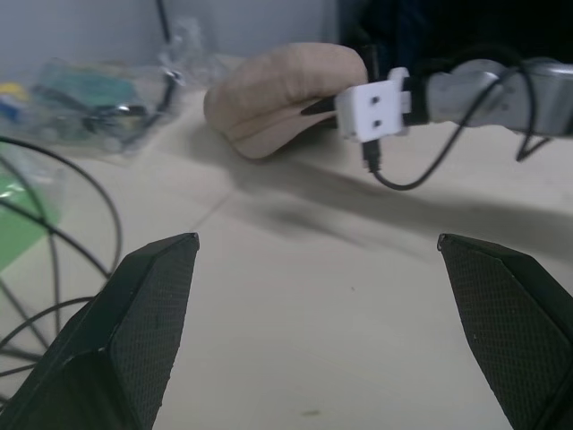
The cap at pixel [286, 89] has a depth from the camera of 40.9 centimetres.
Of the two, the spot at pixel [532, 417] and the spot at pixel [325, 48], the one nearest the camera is the spot at pixel [532, 417].
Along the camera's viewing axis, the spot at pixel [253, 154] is 47.0 centimetres out.
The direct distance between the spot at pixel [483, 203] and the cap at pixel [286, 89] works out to 25.7 centimetres.
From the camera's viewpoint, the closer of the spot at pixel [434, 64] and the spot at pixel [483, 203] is the spot at pixel [434, 64].
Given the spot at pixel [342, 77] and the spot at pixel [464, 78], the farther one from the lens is the spot at pixel [342, 77].
